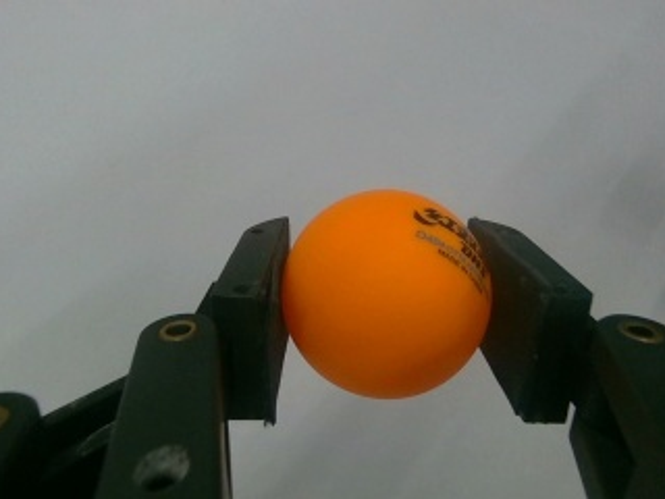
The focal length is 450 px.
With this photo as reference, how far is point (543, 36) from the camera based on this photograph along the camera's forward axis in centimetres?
29.4

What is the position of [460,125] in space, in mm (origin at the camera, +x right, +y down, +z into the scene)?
(71, -69, 250)

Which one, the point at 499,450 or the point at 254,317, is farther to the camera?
the point at 499,450

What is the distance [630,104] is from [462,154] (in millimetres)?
125

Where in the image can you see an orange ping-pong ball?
[387,292]

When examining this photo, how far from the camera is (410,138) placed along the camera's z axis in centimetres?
24.2

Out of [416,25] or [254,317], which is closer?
[254,317]

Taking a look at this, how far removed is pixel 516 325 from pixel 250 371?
49 millimetres

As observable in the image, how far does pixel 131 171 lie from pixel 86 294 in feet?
0.20

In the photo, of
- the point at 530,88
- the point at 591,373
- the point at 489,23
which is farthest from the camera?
the point at 489,23

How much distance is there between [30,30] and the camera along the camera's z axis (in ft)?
0.79

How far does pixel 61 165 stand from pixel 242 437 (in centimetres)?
14.8

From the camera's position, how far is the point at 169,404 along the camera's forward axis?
2.27 inches

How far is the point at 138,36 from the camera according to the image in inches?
9.80

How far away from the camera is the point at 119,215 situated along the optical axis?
0.20 meters

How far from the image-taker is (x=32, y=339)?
0.562ft

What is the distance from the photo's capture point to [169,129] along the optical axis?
223 mm

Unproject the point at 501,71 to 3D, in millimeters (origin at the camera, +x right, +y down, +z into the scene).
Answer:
(103, -108, 274)
